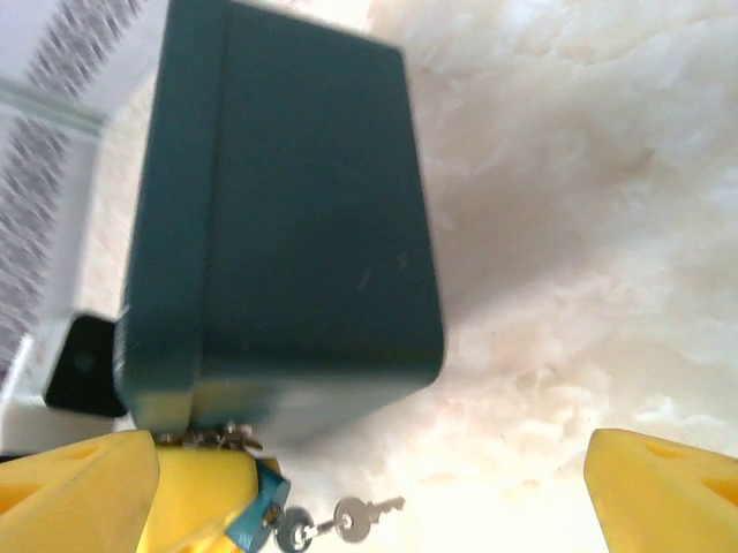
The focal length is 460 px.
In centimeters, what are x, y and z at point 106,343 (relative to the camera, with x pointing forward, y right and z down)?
(19.8, -11.5, 2.7)

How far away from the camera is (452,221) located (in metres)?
0.218

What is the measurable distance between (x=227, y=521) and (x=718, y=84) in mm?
216

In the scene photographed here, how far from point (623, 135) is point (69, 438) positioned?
25.2cm

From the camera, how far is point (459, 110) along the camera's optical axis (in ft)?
0.746

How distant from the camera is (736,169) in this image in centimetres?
14.5

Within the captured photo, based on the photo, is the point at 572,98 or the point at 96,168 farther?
the point at 96,168

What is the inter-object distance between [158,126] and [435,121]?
162mm

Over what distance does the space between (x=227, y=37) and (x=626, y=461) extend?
5.62 inches

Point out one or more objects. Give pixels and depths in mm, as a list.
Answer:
- box (290, 220): 111 mm
- padlock (260, 505): 143 mm

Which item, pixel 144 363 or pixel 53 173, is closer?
pixel 144 363

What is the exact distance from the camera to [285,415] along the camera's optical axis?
147mm

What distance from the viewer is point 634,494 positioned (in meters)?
0.078

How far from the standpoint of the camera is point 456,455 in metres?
0.195

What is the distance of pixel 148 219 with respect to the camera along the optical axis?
0.317 ft

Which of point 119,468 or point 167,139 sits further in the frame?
point 167,139

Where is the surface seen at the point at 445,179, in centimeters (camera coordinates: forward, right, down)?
(22.5, 3.8, -5.1)

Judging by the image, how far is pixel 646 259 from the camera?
15.8 centimetres
